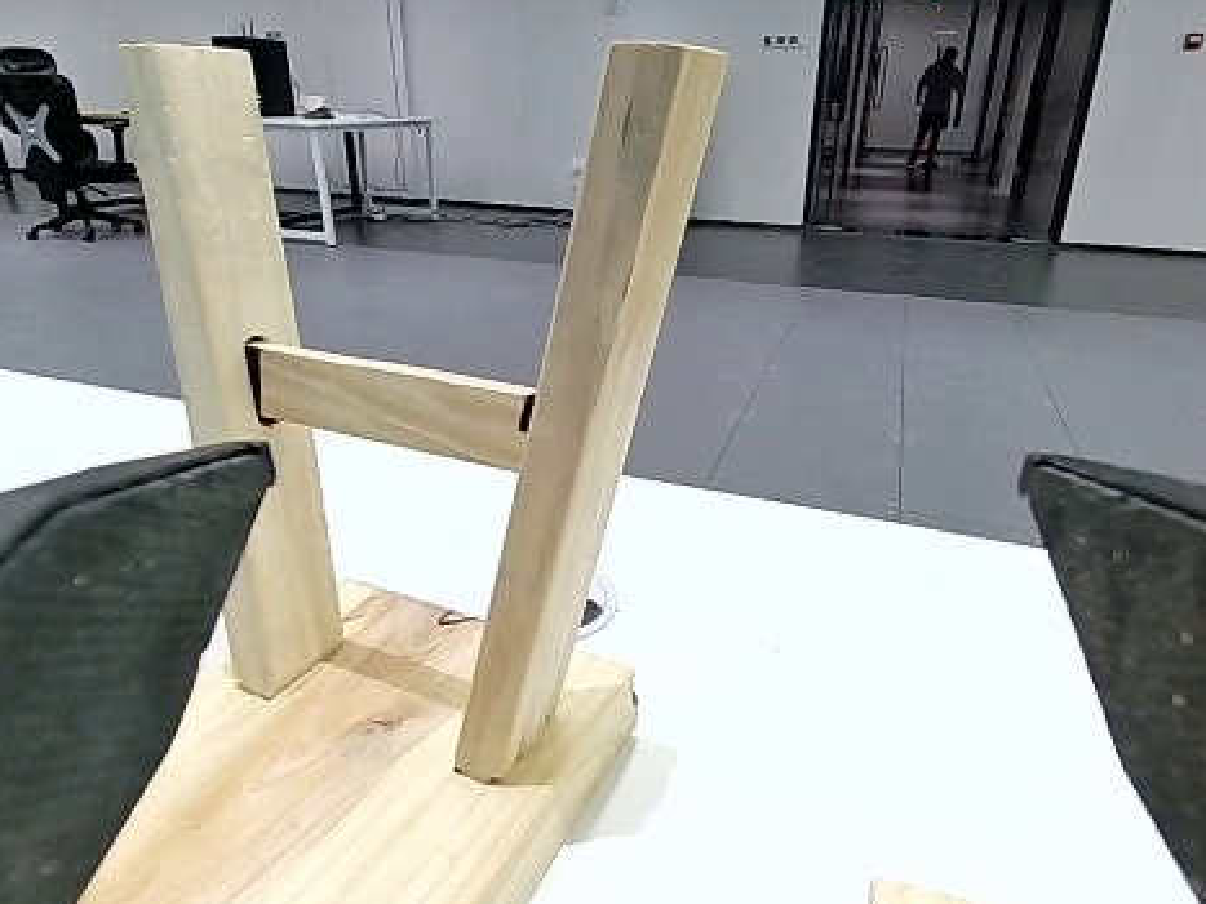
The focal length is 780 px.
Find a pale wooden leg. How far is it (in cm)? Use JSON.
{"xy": [200, 143], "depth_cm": 24.6}
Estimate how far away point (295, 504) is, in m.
0.28
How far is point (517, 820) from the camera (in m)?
0.23
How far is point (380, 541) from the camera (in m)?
0.41
